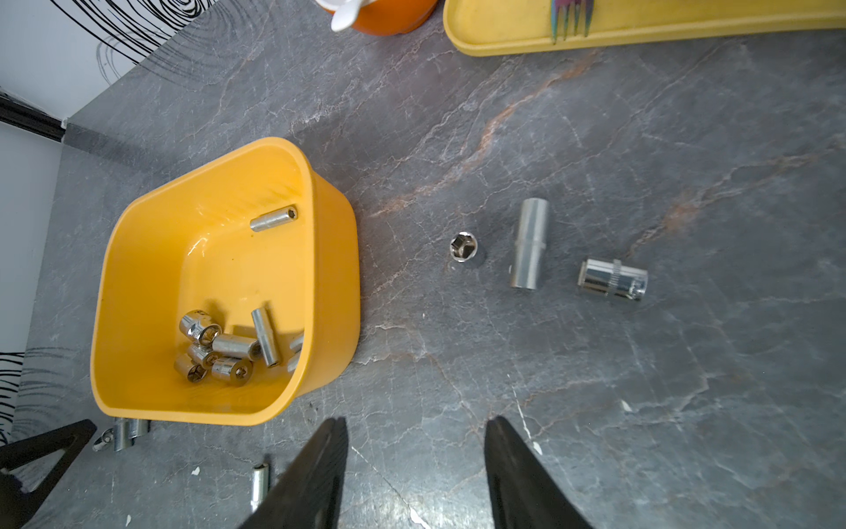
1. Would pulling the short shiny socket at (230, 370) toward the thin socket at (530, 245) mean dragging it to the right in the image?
yes
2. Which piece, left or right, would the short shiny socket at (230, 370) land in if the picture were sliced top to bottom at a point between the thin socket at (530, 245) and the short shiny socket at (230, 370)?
left
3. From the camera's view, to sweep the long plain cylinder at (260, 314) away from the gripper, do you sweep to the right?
no
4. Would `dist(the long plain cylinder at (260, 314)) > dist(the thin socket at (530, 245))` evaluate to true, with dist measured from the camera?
yes
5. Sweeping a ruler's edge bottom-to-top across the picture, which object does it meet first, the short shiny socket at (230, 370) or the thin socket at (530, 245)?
the short shiny socket
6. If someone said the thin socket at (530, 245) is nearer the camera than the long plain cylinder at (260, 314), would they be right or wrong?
right
